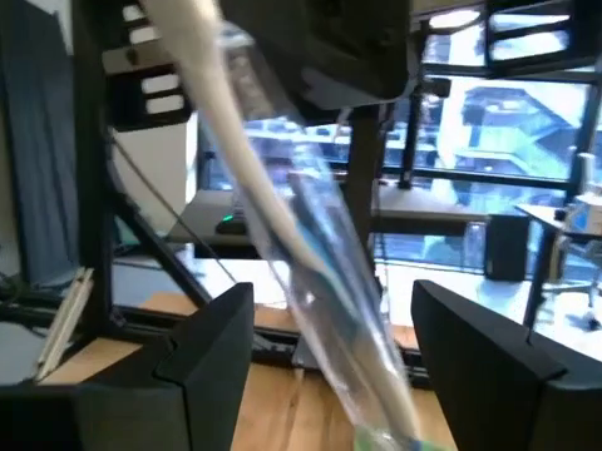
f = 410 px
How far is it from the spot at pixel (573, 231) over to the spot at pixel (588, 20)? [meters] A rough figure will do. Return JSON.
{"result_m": 2.2}
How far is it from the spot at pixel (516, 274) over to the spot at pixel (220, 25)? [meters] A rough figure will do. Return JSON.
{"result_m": 3.6}
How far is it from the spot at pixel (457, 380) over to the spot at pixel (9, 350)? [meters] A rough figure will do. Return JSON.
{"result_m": 2.5}
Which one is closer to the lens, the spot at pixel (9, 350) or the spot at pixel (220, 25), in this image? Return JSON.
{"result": "spot at pixel (220, 25)"}
